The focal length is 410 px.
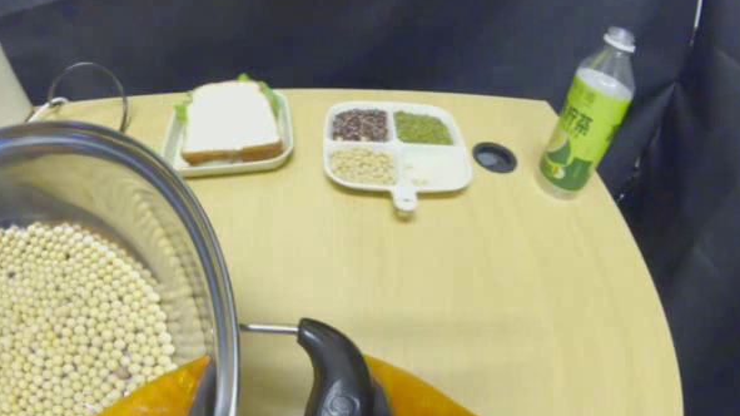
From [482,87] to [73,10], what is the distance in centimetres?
74.2

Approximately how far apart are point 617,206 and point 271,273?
1072mm

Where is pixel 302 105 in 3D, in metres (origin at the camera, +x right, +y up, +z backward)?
(-0.088, 0.158, -0.528)

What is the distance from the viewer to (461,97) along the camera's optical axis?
0.576m

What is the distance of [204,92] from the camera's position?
461 mm

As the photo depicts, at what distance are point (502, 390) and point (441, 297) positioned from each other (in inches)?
4.19

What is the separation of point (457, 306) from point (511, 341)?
0.060 metres

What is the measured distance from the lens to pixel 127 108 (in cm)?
48.1

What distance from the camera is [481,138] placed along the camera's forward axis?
50.5 centimetres

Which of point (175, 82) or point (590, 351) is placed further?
point (175, 82)

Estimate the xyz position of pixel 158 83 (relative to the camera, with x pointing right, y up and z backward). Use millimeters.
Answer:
(-362, 254, -609)

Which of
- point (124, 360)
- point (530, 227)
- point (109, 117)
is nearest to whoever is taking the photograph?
point (124, 360)

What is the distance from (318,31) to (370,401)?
2.061 ft

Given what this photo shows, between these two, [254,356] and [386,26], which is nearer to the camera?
[254,356]

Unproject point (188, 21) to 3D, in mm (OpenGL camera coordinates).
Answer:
(-273, 343, -536)

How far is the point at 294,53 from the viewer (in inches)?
24.42

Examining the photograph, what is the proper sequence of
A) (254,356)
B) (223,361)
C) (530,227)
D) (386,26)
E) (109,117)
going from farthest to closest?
(386,26) > (109,117) > (530,227) > (254,356) > (223,361)

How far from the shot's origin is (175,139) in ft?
1.466

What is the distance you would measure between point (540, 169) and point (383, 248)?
0.225 meters

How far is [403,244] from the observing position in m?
0.378

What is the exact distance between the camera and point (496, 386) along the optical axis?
281 millimetres

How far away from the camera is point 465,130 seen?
0.514 metres

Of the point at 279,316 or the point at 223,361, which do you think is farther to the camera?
the point at 279,316
